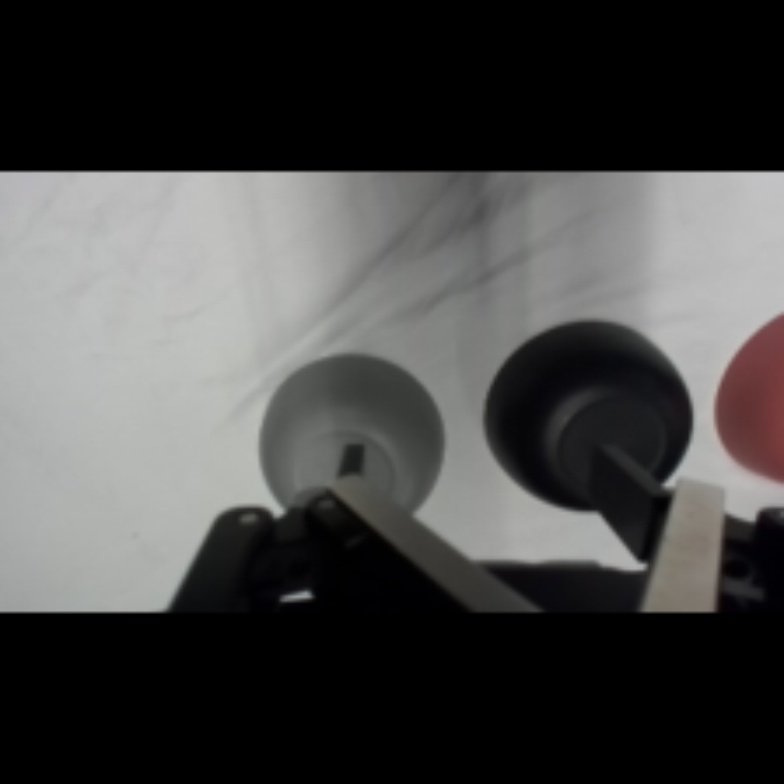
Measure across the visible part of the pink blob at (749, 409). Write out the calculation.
Real size ~ 12.1 cm
Opposite edges: (749, 337), (749, 467)
Apparent size = 467 - 337 = 130 px
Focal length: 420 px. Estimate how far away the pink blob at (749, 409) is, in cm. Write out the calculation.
Depth = focal length * real size / apparent size = 420 * 12.1 / 130 = 39.1 cm
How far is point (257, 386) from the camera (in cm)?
39.2
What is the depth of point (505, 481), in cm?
41.8
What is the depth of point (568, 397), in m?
0.34
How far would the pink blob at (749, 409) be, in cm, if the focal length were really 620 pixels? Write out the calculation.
Depth = focal length * real size / apparent size = 620 * 12.1 / 130 = 57.7 cm
